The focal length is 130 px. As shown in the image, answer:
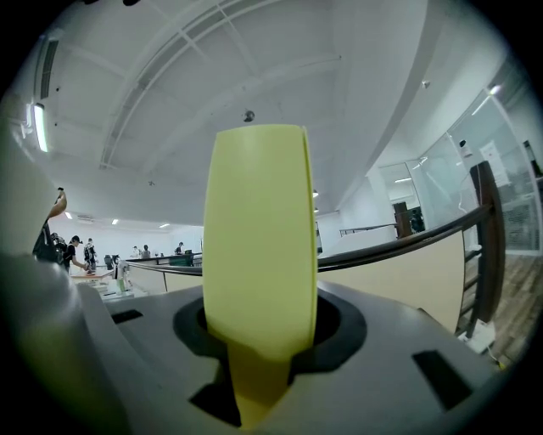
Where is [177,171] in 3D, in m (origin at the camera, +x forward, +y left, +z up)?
(3.137, 2.753, 1.289)

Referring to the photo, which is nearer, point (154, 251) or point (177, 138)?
point (177, 138)

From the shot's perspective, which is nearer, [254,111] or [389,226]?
[389,226]

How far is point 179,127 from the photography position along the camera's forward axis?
1906mm

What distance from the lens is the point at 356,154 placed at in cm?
205.9

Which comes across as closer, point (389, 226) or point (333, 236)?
point (389, 226)

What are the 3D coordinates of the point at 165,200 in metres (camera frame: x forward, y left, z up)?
(3.622, 3.661, 0.495)

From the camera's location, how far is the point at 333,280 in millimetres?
398

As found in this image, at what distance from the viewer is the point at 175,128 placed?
6.183ft

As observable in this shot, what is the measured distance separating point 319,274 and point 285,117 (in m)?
2.84

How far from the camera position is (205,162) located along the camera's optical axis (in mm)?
3130

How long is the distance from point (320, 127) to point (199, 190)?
14.193 ft

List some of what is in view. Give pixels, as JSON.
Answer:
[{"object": "folder", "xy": [259, 239]}]

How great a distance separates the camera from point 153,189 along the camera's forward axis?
3.12 metres

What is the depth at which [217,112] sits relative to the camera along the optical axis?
1853mm

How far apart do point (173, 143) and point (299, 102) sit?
2.74m

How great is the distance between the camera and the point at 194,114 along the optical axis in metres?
1.75

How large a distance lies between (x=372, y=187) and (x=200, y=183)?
4.99 metres
